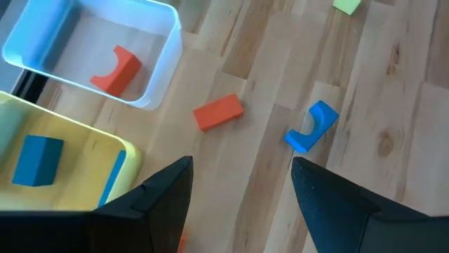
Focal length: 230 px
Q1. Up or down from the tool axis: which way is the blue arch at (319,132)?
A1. down

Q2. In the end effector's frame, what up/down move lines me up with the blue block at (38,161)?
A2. down by 7.6 cm

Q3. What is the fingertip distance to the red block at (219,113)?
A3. 18.6 cm

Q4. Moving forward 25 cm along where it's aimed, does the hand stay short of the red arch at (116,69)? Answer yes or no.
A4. no

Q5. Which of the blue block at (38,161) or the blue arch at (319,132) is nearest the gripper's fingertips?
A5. the blue arch

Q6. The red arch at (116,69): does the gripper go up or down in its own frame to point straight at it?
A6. up

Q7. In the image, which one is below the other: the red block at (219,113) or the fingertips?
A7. the fingertips

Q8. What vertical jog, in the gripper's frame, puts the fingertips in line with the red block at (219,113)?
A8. down by 2.6 cm

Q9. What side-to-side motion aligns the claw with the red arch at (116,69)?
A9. left by 15.2 cm

